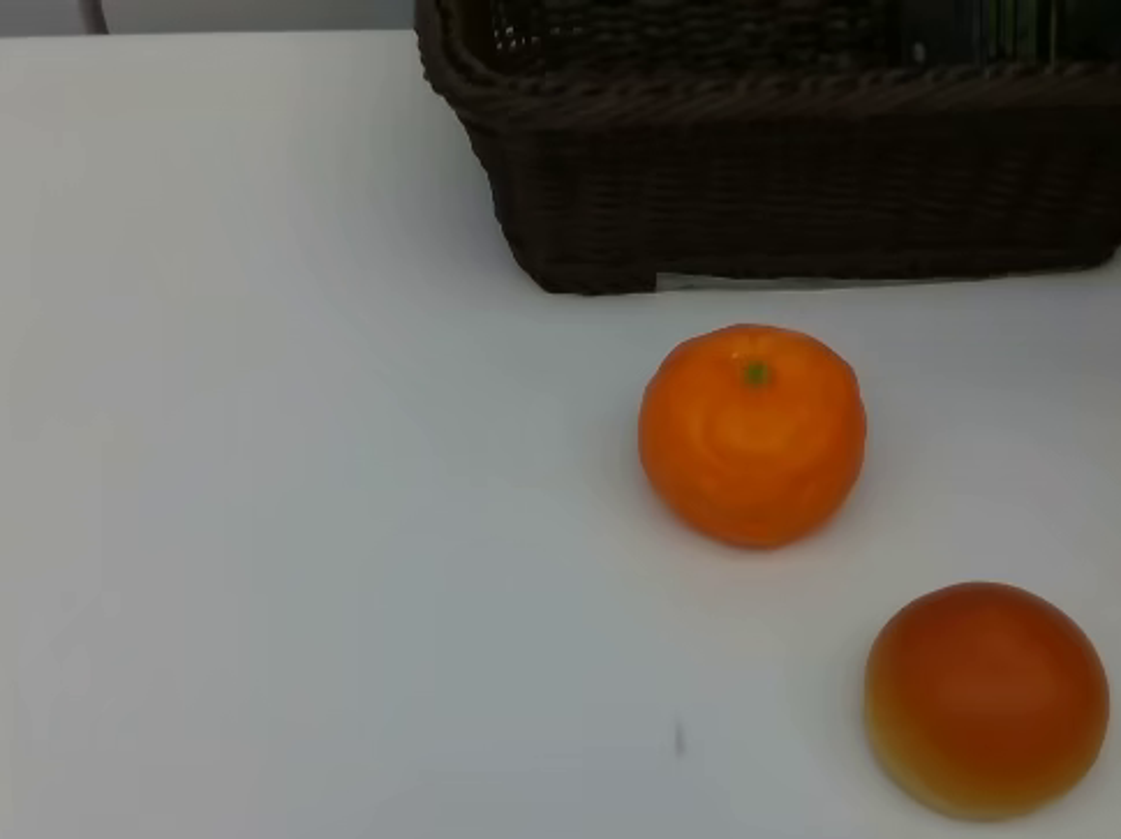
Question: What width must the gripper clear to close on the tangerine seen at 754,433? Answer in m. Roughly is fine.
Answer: About 0.07 m across.

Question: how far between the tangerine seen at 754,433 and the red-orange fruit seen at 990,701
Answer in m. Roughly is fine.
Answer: It's about 0.11 m.

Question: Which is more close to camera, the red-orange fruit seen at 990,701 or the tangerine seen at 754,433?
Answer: The red-orange fruit is closer.

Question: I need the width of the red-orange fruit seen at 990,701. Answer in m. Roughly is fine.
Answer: My estimate is 0.06 m.

